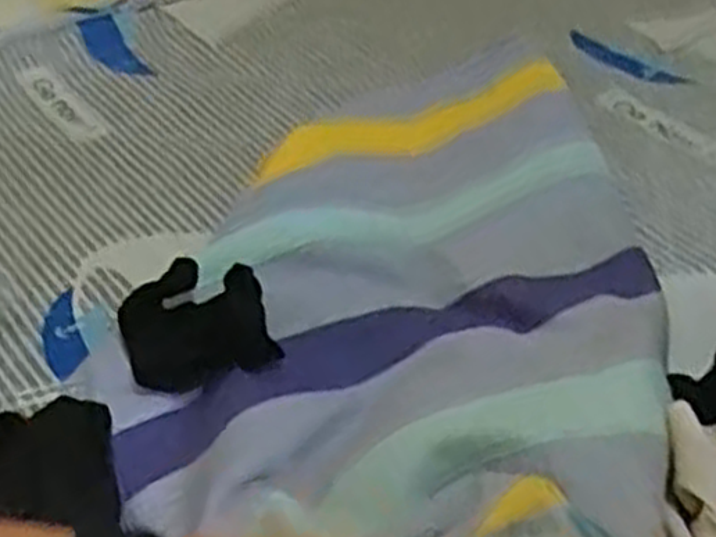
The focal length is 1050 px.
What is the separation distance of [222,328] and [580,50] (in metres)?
0.502

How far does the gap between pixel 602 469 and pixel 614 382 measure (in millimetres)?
54

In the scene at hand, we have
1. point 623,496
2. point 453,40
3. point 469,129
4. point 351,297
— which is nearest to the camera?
point 623,496

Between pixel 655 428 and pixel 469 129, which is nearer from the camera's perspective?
pixel 655 428

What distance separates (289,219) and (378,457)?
20.1 cm

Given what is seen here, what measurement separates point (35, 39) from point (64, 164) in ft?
0.629

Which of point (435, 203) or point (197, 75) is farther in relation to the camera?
point (197, 75)

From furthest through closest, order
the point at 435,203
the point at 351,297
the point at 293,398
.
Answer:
1. the point at 435,203
2. the point at 351,297
3. the point at 293,398

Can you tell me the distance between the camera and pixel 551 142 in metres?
0.811

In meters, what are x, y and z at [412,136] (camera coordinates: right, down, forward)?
(0.042, -0.102, 0.820)

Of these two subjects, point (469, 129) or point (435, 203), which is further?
point (469, 129)

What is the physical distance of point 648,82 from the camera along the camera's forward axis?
955 mm

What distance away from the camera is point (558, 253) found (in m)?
0.720

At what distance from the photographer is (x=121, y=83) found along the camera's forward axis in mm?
884

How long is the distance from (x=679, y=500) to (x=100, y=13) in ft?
2.239

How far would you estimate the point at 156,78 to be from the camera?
0.890 metres

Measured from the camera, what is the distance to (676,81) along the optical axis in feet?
3.161

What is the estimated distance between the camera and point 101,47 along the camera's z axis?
974mm

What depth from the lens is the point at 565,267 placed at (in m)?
0.717

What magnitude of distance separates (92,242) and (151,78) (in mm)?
198

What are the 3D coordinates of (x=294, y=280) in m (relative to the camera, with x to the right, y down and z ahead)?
(-0.040, 0.008, 0.668)

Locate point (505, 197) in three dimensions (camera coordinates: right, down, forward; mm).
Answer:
(104, -50, 753)

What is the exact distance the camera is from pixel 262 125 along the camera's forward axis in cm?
88.0
